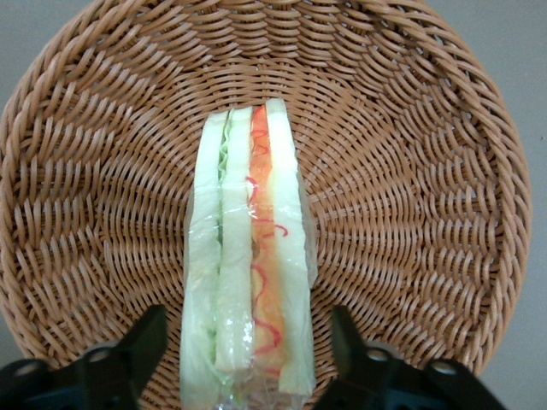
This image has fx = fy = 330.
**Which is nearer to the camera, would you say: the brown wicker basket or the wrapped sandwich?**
The wrapped sandwich is closer to the camera.

